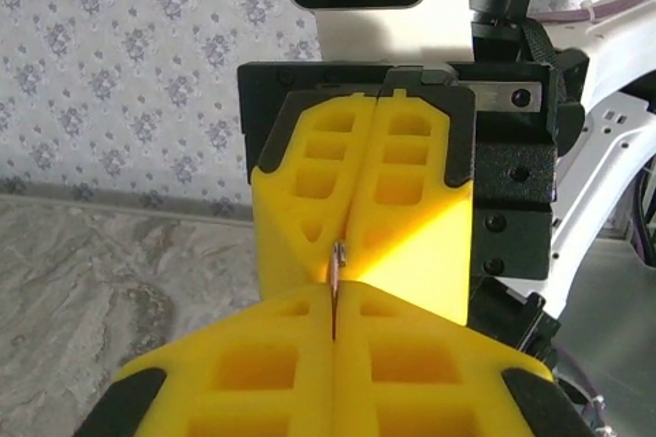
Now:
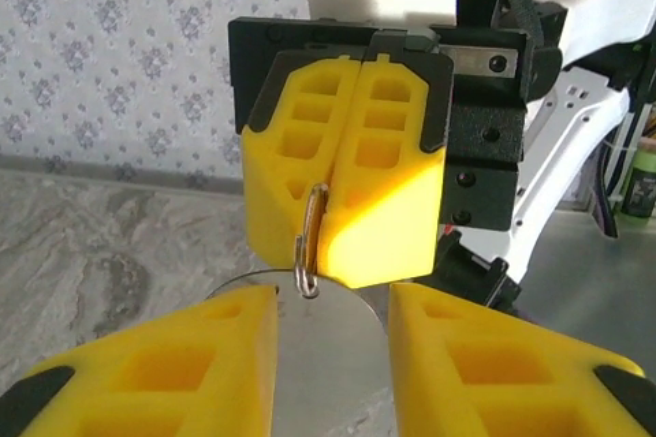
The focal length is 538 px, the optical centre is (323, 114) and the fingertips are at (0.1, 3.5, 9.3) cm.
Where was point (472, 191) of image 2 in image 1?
[502, 237]
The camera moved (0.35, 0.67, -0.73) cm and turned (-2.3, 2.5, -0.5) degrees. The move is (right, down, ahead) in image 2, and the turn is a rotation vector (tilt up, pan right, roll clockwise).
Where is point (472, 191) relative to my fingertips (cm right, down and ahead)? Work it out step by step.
In image 1: (502, 237)
Lens distortion: small
With the camera's turn undone = (502, 237) rotated by (2.3, -2.5, 0.5) degrees = (474, 214)
Disparity in y = 214 − 191 = 23 px
Pixels from centre = 214 − 114 = 100 px
Depth = (focal length × move down − pixels from centre × move ahead) ÷ disparity = (538 × 0.67 − 100 × (-0.73)) ÷ 23 = (360.46 − (-73)) ÷ 23 = 433.46 ÷ 23 = 18.8 cm
Right of the camera = (x − centre x) × depth ÷ focal length = (472 − 323) × 18.8 ÷ 538 = 5.2 cm
Down from the camera = (y − centre y) × depth ÷ focal length = (191 − 114) × 18.8 ÷ 538 = 2.7 cm
Offset = (right, down, depth) − fingertips = (5.2, 2.7, 18.8) − (0.1, 3.5, 9.3) = (5.1, -0.8, 9.5) cm
Between the fingers? no
